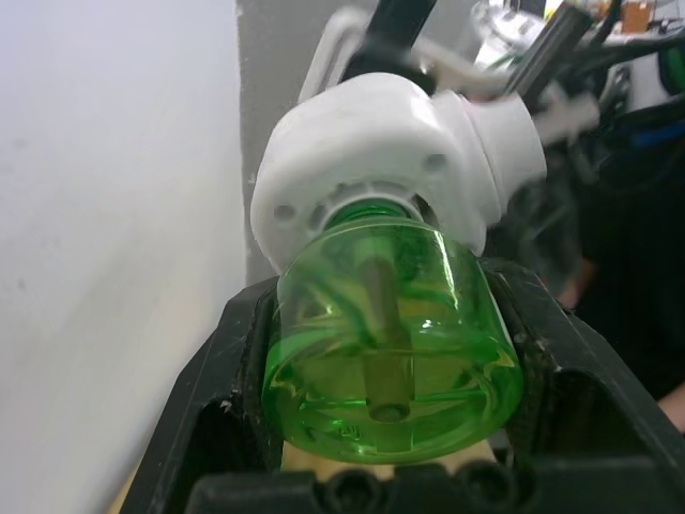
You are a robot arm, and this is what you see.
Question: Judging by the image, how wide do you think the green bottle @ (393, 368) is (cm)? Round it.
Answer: 4

